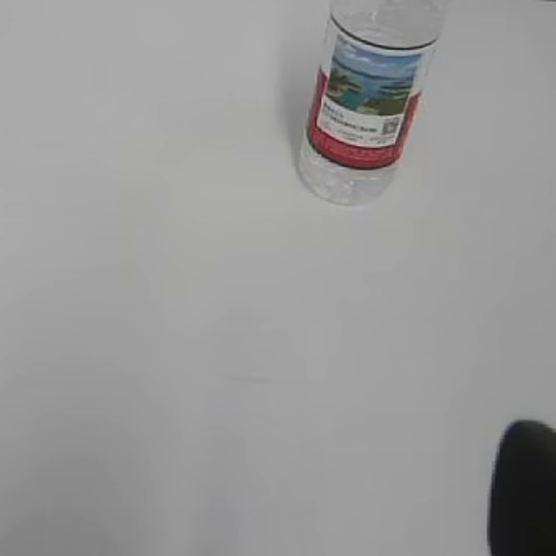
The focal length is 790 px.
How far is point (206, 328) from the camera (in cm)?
43.5
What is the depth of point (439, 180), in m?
0.533
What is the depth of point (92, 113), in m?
0.557
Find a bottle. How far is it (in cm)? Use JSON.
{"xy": [370, 77], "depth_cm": 43.1}
